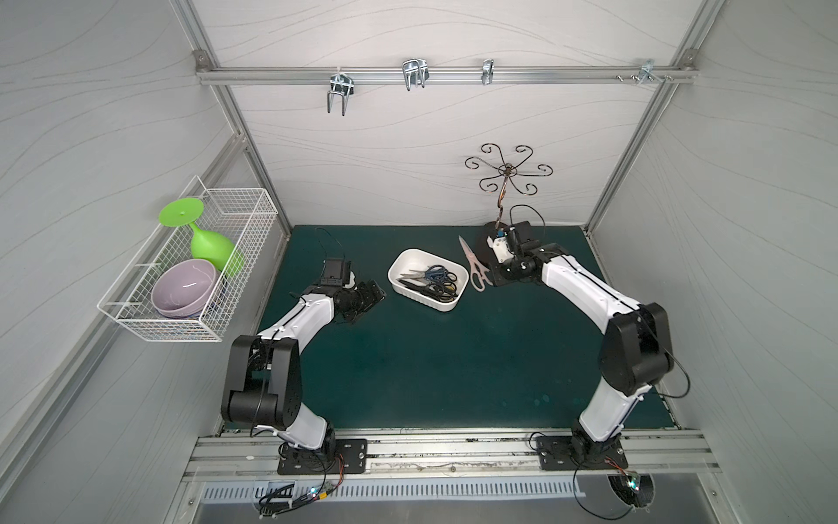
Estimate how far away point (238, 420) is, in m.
0.455
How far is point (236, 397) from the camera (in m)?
0.454
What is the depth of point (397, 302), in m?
1.032
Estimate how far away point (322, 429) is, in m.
0.645
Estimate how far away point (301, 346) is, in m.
0.487
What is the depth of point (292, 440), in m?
0.571
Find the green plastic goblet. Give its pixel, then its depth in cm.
(221, 252), 64.1 cm
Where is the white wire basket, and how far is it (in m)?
(207, 253), 0.647 m
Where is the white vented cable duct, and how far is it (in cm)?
(235, 494), 71.2 cm
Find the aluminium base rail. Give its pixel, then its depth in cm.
(245, 458), 76.6 cm
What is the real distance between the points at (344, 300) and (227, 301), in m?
0.224
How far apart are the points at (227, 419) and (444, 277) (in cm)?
70.8
